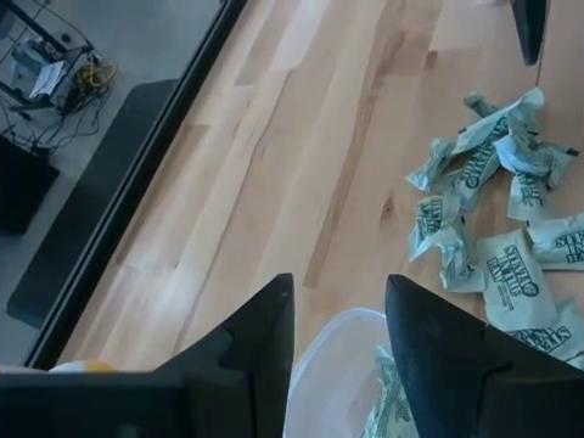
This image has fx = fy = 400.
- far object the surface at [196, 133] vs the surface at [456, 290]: the surface at [196, 133]
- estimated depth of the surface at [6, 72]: 3056 mm
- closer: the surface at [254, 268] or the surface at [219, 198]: the surface at [254, 268]
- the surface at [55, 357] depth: 371 mm
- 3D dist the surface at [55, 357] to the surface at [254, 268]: 219 mm
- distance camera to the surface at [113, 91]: 2632 mm
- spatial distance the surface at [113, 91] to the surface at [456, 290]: 2859 mm
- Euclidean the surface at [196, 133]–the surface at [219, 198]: 110 mm
